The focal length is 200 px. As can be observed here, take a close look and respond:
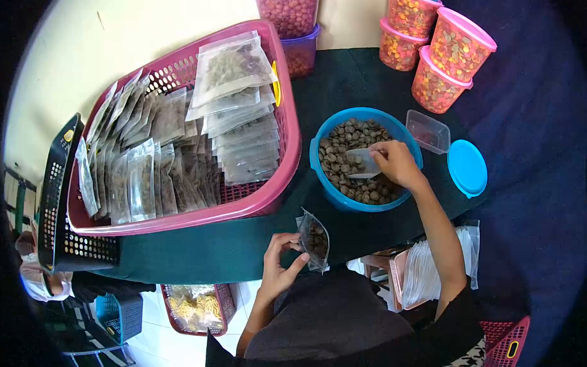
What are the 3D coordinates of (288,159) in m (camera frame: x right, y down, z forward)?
(-0.005, -0.024, 0.197)

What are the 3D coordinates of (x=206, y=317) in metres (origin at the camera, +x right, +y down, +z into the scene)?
(-0.487, 0.748, 0.816)

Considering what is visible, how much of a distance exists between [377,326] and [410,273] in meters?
0.355

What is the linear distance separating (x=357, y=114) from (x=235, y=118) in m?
0.243

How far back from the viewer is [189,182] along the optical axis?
401mm

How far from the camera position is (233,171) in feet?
1.479

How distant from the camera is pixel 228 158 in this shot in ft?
1.309

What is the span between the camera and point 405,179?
0.266 meters

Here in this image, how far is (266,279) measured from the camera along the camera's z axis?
296mm

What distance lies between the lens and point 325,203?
56.5 cm

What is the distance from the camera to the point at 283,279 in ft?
0.940

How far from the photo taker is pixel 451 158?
462mm

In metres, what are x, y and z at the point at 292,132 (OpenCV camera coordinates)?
(-0.001, -0.055, 0.205)

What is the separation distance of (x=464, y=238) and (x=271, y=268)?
25.75 inches

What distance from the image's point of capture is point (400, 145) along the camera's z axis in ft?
0.930
